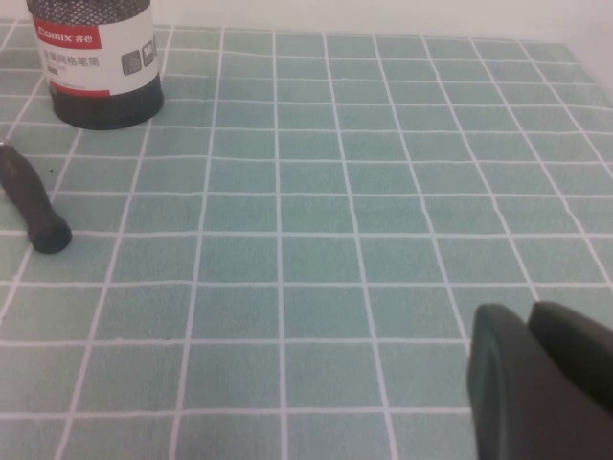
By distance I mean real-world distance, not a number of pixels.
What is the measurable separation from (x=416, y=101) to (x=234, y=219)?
244 millimetres

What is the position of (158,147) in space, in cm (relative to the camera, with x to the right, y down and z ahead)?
(-10.6, -6.7, 43.8)

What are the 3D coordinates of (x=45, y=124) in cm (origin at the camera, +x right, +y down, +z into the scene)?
(-19.4, -8.5, 44.5)

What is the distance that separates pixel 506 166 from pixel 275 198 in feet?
0.647

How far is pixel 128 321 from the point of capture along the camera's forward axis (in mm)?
309

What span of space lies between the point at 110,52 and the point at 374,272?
0.243 meters

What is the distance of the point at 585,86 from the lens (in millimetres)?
599

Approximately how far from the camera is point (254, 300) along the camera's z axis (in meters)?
0.329

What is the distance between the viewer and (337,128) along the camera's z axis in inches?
19.14

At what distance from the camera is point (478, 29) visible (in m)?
0.660

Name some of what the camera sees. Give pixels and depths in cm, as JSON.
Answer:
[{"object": "screwdriver handle", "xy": [33, 211], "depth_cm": 34.1}]

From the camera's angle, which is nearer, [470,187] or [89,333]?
[89,333]

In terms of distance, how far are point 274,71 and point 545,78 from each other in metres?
0.282

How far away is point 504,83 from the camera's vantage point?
580 millimetres

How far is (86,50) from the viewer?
1.330 ft

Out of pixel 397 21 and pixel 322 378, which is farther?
pixel 397 21

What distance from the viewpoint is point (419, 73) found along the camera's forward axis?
57.9cm

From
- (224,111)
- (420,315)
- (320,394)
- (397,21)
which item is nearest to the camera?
(320,394)
